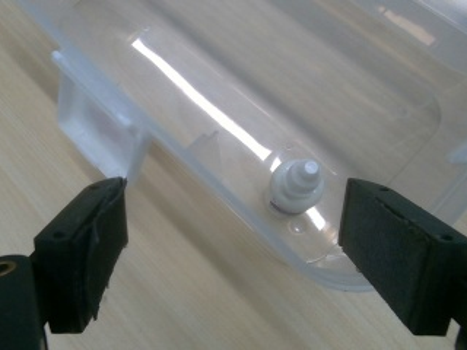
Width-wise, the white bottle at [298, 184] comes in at 31 mm.
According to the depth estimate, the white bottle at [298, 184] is 163 mm from the camera.
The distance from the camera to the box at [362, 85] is 251 mm.
